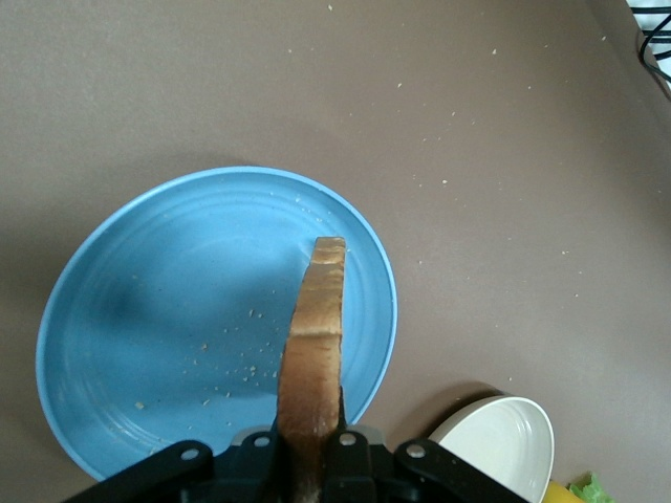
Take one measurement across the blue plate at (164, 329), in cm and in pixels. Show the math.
True span ≈ 18.4 cm
Opposite edges: (37, 351), (390, 271)
Apparent span = √((390 - 37)² + (351 - 271)²) = 362 px
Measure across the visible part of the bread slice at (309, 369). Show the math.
True span ≈ 1.8 cm
Opposite edges: (281, 369), (339, 371)
Apparent span = √((339 - 281)² + (371 - 369)²) = 58 px
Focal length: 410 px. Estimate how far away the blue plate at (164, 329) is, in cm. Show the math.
Distance from the camera = focal length · true span / apparent span = 410 · 18.4 / 362 = 20.8 cm
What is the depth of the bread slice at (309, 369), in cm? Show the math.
Distance from the camera = focal length · true span / apparent span = 410 · 1.8 / 58 = 12.7 cm
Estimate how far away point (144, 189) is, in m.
0.212
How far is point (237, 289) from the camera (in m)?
0.240
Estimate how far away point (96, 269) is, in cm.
19.6
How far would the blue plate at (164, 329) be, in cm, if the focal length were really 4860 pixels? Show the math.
Distance from the camera = focal length · true span / apparent span = 4860 · 18.4 / 362 = 247.0 cm
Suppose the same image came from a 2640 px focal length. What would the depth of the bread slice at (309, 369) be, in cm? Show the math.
Distance from the camera = focal length · true span / apparent span = 2640 · 1.8 / 58 = 81.9 cm
